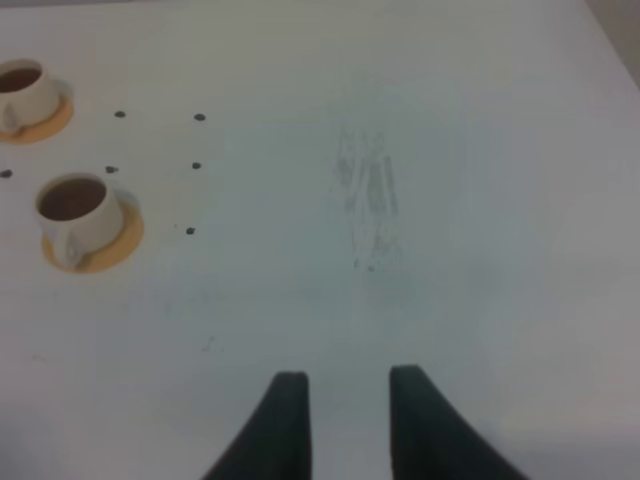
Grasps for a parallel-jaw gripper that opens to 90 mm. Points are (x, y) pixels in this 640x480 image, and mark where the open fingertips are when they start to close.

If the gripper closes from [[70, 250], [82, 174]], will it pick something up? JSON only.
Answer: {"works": false, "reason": "finger_hits_object"}

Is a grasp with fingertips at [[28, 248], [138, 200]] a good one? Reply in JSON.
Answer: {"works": true}

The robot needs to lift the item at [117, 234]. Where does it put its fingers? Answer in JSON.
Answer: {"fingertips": [[32, 246], [135, 203]]}

